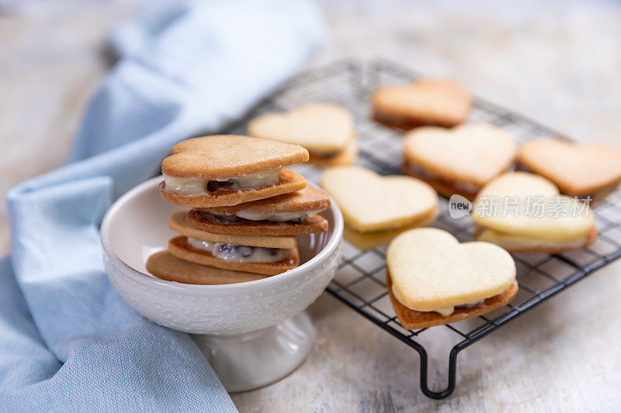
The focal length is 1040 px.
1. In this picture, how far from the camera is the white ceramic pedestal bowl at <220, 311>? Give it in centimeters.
47.1 cm
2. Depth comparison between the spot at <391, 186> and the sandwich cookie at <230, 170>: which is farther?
the spot at <391, 186>
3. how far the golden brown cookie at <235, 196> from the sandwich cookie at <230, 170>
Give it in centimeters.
1.3 cm
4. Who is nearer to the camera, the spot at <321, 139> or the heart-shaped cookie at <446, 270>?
the heart-shaped cookie at <446, 270>
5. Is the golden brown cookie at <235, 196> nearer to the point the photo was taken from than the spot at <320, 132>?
yes
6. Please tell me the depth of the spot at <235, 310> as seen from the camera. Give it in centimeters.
47.1 cm
